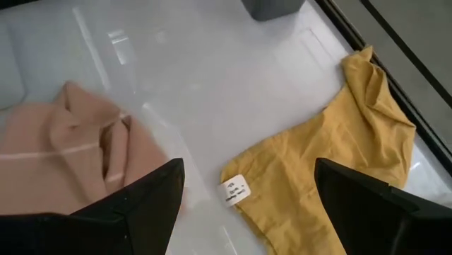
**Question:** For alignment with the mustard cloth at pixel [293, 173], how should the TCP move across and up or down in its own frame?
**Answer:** To line the gripper up with the mustard cloth at pixel [293, 173] in its own frame, it should move 8.8 centimetres right and 13.8 centimetres down.

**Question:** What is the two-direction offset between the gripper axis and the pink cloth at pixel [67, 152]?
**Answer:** To center the pink cloth at pixel [67, 152] on the tool axis, the gripper moves 23.4 centimetres left and 8.5 centimetres down.

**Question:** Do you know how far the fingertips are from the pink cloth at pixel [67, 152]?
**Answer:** The pink cloth at pixel [67, 152] is 30.8 centimetres away.

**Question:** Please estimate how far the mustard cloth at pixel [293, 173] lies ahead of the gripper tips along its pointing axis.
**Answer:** 21.5 centimetres.

